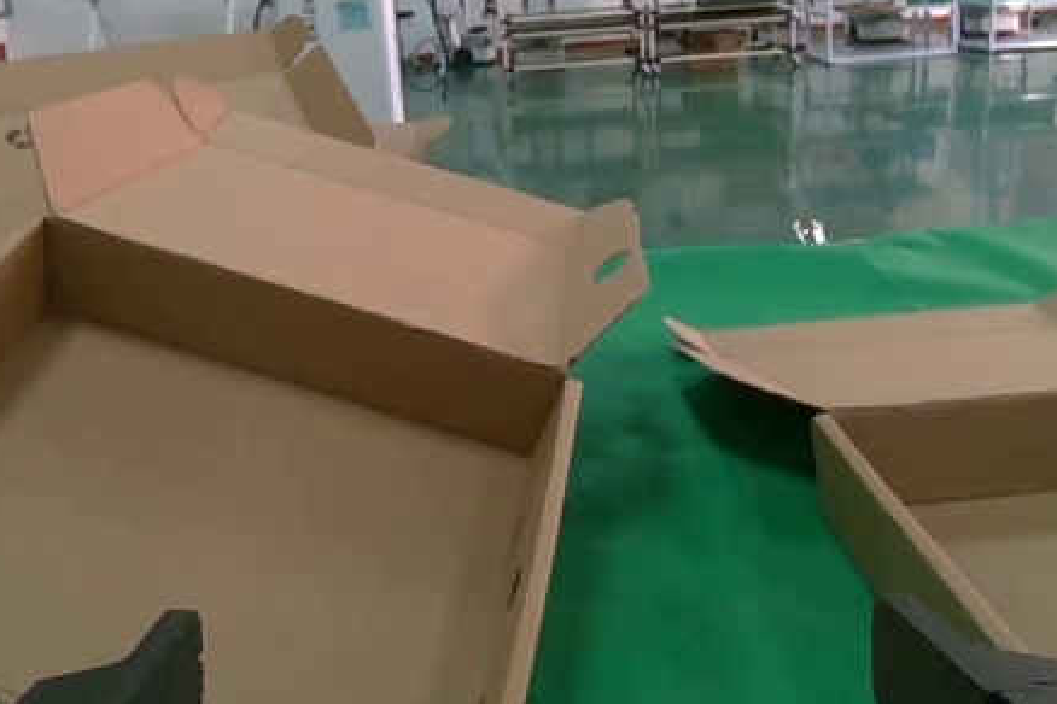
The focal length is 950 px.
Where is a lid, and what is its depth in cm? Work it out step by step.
Pixel: (524, 276)
Endpoints: (32, 128), (639, 298)
Size in the image = √((639 − 32)² + (298 − 128)²) = 630 px
Physical size ≈ 32.0 cm
Distance = focal length × physical size ÷ size in the image = 950 × 32.0 ÷ 630 = 48.3 cm
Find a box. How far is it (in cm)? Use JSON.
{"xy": [257, 389], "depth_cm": 46.1}
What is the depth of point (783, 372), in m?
0.549
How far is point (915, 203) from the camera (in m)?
3.350
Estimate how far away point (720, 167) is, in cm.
389.7
